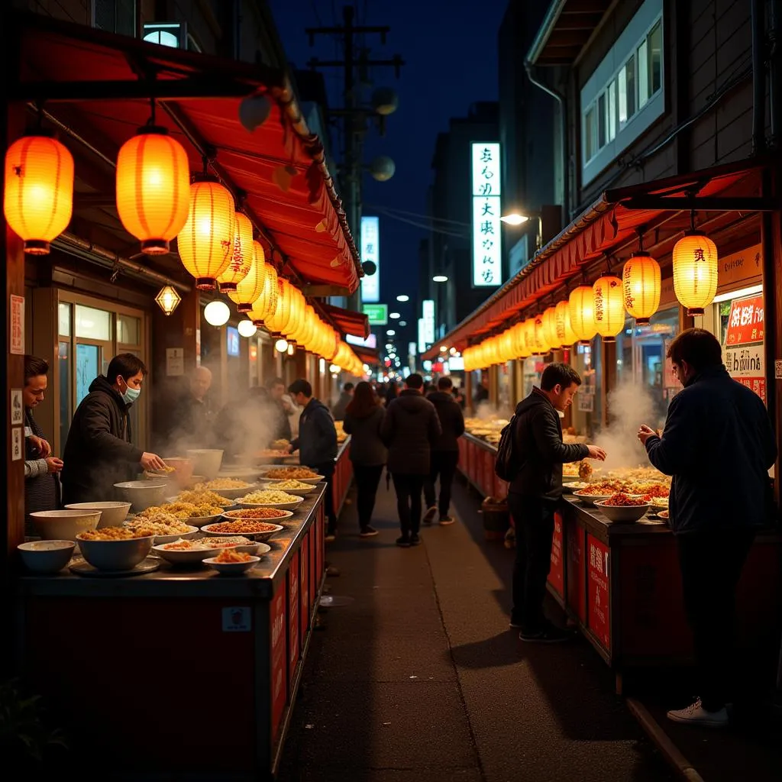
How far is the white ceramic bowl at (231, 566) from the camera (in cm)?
402.0
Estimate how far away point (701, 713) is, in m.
4.867
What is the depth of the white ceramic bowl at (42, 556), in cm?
406.2
